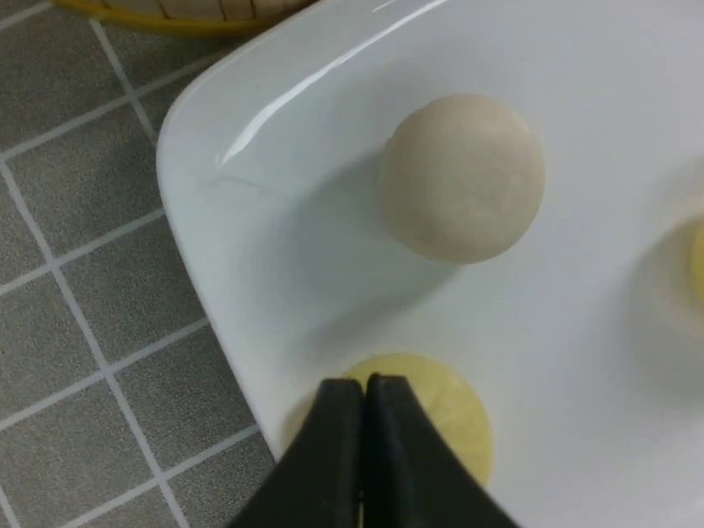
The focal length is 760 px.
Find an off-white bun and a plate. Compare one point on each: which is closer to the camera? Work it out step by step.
Off-white bun: at (461, 176), depth: about 22.1 cm
Plate: at (663, 35), depth: about 28.1 cm
Compare the depths: 22.1 < 28.1
Closer: off-white bun
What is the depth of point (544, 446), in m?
0.263
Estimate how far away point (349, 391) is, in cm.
10.9
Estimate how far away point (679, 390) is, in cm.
26.9
